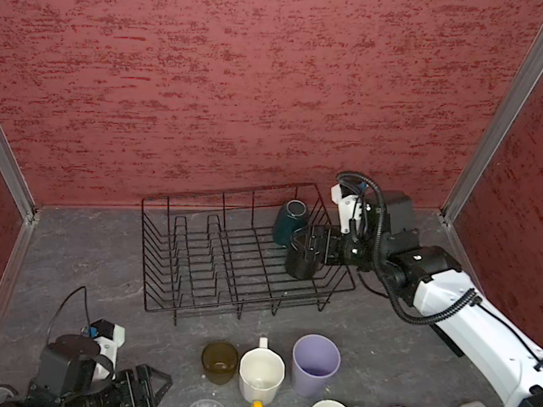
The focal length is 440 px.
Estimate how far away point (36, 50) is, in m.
0.925
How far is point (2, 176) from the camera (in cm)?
114.6
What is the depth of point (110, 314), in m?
1.025
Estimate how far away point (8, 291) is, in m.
1.081
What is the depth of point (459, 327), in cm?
54.0
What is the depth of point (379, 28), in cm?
88.7
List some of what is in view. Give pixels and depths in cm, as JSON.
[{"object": "black mug", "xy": [305, 267], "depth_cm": 105.7}, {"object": "dark green ceramic mug", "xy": [294, 215], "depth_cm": 105.0}, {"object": "lilac plastic cup", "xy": [315, 357], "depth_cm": 85.1}, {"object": "white ceramic mug", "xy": [262, 370], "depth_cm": 88.3}, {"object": "olive green glass cup", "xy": [219, 362], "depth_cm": 93.0}]
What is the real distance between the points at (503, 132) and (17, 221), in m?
1.284
